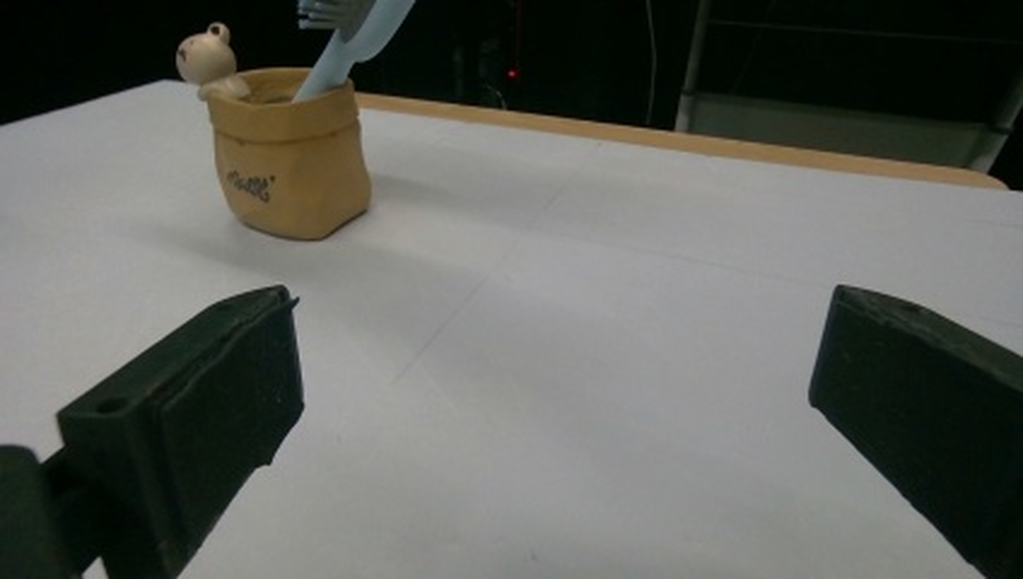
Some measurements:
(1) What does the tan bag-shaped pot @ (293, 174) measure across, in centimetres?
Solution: About 7.9 cm across.
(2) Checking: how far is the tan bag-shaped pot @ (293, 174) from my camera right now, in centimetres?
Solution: The camera is 27.0 cm from the tan bag-shaped pot @ (293, 174).
